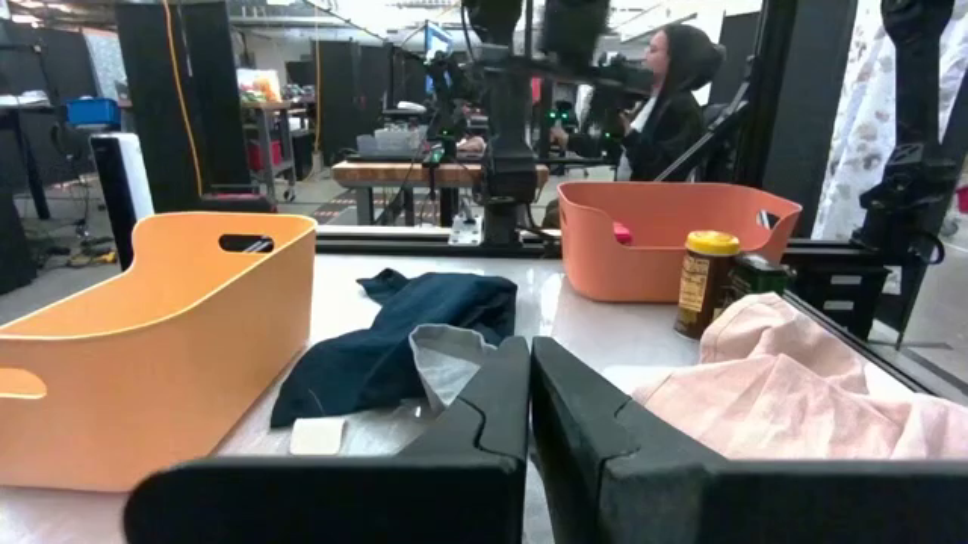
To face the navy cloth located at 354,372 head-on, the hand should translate 123 mm to the left and 163 mm down.
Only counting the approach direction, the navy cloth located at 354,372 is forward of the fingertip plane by 265 mm.
